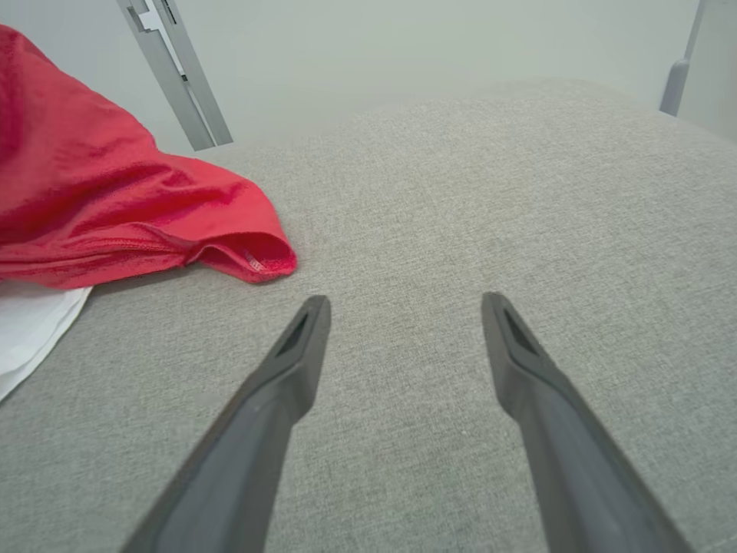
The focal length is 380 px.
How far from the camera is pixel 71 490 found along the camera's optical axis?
16.8cm

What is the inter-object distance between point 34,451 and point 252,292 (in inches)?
4.94

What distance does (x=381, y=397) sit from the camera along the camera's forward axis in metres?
0.172

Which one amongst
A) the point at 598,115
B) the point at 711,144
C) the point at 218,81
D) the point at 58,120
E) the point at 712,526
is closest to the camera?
the point at 712,526

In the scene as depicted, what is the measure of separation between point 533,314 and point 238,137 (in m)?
0.701

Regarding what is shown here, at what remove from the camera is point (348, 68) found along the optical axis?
2.244ft

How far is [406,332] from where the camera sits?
192 mm

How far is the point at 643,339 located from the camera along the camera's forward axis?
0.168 meters

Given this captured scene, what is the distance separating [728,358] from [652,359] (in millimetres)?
33

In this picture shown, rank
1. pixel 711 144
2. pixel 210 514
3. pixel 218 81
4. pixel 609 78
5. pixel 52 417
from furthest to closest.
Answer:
1. pixel 609 78
2. pixel 218 81
3. pixel 711 144
4. pixel 52 417
5. pixel 210 514

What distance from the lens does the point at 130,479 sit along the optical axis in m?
0.167

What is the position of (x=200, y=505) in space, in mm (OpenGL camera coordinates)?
(-25, -34, -58)

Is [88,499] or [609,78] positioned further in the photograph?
[609,78]

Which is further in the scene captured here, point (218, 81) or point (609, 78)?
point (609, 78)

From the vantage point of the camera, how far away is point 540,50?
28.03 inches

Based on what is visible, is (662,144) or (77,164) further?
(662,144)

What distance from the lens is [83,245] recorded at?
243mm

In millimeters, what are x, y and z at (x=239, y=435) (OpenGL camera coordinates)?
(-23, -28, -68)

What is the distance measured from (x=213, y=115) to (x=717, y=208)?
2.428ft

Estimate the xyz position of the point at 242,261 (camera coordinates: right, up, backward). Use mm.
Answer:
(-74, 9, -230)

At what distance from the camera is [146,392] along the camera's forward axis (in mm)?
193

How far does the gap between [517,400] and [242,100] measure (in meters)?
0.750

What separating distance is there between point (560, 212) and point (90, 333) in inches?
11.64
